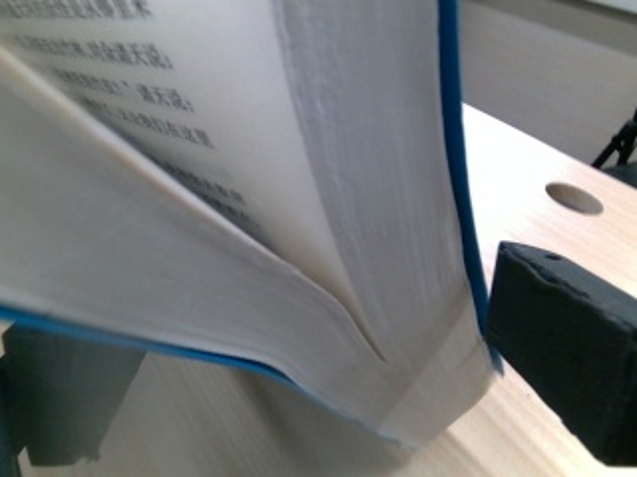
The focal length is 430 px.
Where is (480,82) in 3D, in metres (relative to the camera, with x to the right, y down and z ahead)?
(0.593, -0.575, 1.641)

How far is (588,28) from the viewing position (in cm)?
138.8

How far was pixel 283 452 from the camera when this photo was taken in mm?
187

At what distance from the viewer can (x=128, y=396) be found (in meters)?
0.190

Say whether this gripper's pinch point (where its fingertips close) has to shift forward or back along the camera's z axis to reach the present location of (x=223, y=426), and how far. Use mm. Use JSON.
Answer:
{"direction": "forward", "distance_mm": 77}

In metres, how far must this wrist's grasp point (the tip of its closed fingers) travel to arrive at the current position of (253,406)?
0.117

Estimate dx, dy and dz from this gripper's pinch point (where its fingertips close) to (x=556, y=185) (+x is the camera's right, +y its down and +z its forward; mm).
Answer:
(224, -56, 314)

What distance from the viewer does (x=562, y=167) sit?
454mm

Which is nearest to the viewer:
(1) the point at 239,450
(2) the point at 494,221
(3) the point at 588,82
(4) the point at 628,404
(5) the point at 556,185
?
(4) the point at 628,404

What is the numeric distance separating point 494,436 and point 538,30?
160.2 centimetres

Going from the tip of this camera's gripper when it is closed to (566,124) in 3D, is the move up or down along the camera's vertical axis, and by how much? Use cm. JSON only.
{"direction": "up", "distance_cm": 39.3}

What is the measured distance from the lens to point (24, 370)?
8.0cm

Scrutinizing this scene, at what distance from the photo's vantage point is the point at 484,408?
0.224 meters

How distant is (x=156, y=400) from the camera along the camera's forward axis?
7.55 inches

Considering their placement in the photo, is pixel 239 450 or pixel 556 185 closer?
pixel 239 450

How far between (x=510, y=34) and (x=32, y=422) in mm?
1758

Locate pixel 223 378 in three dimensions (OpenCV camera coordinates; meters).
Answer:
(-0.046, 0.068, 0.207)

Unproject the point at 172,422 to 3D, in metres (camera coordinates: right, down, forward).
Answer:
(-0.065, 0.081, 0.186)

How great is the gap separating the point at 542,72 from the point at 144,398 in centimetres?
167.5

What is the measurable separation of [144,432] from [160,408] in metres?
0.012

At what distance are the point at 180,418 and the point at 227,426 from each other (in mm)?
22

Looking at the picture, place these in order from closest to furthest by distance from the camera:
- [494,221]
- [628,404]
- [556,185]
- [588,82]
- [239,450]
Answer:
[628,404] < [239,450] < [494,221] < [556,185] < [588,82]

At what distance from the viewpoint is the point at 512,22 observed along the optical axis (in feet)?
4.923

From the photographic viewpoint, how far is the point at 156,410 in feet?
0.617

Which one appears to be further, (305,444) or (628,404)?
(305,444)

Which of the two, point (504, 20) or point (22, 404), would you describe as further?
point (504, 20)

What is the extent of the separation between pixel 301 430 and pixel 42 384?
137 millimetres
